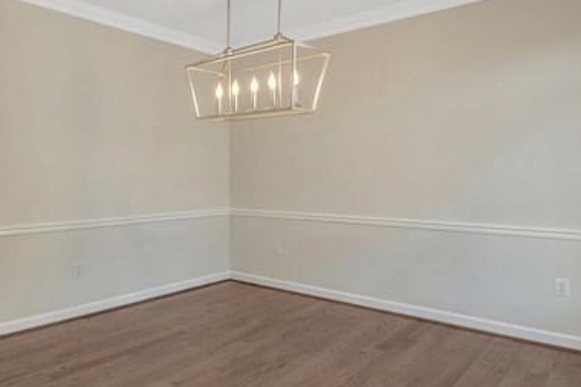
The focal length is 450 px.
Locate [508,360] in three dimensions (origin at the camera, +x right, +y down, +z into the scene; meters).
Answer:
(1.51, 1.16, 3.29)

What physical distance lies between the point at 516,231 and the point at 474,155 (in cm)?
68

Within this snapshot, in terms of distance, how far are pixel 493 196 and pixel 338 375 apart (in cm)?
194

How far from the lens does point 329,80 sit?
4.61 meters

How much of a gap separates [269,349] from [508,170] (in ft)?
7.66

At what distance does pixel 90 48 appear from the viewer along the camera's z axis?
3.90 metres

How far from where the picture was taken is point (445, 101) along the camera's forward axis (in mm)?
3957

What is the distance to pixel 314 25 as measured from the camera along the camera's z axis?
462 centimetres

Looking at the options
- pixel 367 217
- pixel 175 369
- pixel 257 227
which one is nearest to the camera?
pixel 175 369

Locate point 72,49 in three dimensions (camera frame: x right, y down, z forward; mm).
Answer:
(-1939, -1275, 3765)

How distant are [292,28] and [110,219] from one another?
2.73 metres

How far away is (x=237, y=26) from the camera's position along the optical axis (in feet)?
15.2

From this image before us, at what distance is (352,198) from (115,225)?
7.71 feet

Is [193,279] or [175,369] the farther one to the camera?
[193,279]

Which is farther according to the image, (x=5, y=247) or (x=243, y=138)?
(x=243, y=138)

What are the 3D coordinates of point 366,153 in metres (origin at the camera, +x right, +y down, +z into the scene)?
(0.71, -0.39, 4.41)

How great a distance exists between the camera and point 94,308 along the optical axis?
159 inches

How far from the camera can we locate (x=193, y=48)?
16.1 feet

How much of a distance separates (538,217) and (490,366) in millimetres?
1199

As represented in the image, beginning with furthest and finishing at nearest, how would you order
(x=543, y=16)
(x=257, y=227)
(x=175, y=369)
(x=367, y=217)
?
(x=257, y=227) > (x=367, y=217) > (x=543, y=16) > (x=175, y=369)

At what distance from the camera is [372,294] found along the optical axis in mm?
4400

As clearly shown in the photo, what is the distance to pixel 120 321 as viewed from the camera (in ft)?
12.6
